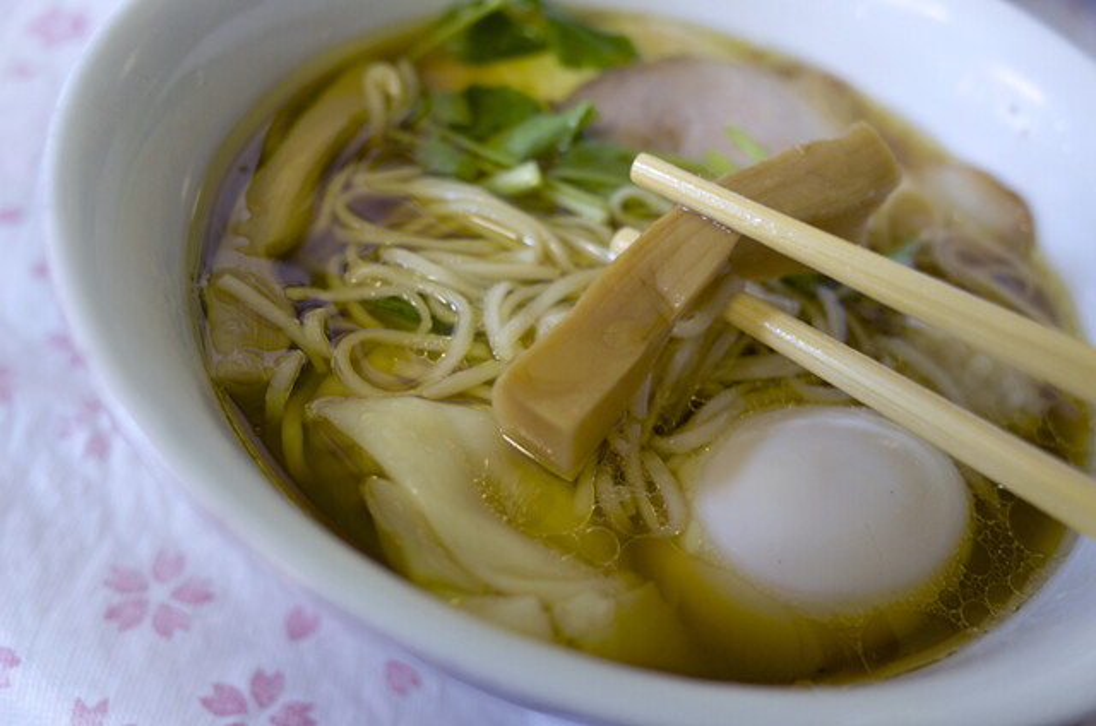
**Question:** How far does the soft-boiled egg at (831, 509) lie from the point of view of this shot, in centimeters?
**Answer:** 23.6 cm

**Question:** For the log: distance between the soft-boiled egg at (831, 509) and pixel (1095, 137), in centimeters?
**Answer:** 12.0 cm

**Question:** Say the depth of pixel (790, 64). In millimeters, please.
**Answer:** 341 mm

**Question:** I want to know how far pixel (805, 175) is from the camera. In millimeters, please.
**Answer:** 256 mm

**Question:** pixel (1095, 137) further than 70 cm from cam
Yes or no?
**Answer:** no

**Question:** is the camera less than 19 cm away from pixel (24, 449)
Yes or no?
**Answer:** no

